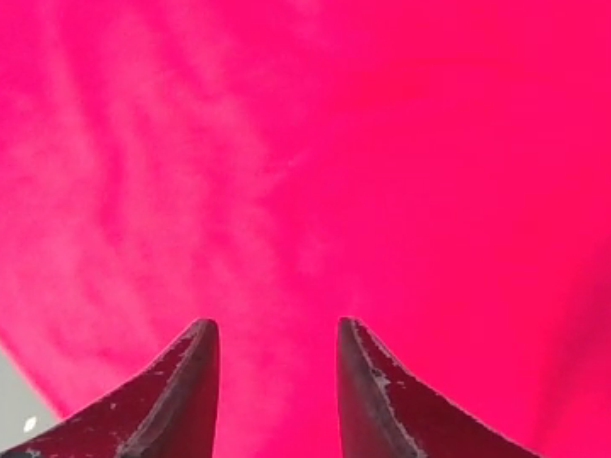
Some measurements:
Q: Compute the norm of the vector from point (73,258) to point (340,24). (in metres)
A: Somewhere around 0.149 m.
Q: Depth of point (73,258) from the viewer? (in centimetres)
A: Its depth is about 27.8 cm.
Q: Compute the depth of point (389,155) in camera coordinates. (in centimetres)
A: The camera is 21.2 cm from point (389,155).
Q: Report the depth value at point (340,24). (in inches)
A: Looks like 8.3 in.
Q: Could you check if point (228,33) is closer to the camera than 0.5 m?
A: Yes
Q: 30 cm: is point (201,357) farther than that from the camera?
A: No
